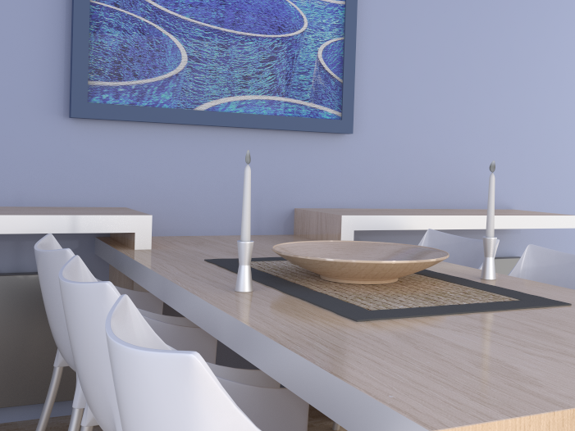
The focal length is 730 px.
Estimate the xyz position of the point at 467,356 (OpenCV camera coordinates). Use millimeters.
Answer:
(301, 236, 1213)

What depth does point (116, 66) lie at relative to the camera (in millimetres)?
2910

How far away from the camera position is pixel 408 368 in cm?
114

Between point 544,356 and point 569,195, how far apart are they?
305 centimetres

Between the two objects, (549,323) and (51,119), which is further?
(51,119)

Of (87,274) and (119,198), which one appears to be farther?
(119,198)

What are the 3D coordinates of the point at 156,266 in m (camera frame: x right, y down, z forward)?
(-0.39, 0.15, 2.19)

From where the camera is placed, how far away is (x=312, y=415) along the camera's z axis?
3.05m

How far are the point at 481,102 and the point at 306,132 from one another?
3.38 ft

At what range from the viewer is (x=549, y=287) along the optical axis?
6.52ft

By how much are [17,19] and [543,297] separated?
218 cm

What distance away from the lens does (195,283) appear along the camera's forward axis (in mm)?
1907

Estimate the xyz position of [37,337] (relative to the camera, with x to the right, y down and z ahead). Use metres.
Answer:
(-0.96, 0.47, 2.86)

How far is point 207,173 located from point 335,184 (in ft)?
2.06

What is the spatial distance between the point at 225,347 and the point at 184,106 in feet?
3.52

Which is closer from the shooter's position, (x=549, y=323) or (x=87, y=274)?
(x=549, y=323)

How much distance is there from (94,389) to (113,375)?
48 cm

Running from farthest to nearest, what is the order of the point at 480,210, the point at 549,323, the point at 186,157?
the point at 480,210 → the point at 186,157 → the point at 549,323

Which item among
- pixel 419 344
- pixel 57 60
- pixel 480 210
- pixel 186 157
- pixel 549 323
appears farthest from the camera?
pixel 480 210

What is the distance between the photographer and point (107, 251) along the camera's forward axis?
2.74 meters

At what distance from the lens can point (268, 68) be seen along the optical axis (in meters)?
3.17

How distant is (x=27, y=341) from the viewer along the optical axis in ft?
9.34

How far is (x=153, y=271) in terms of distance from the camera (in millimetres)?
2099
